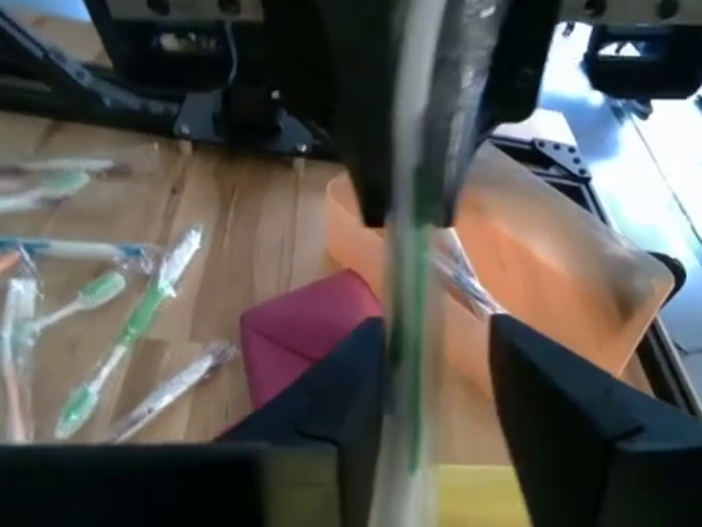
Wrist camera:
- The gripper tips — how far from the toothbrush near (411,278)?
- Distance is 20 millimetres.
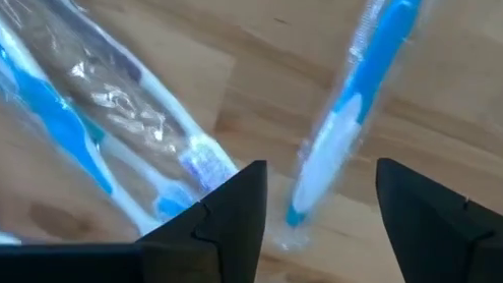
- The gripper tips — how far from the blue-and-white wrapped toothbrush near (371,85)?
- Distance is 40 millimetres.
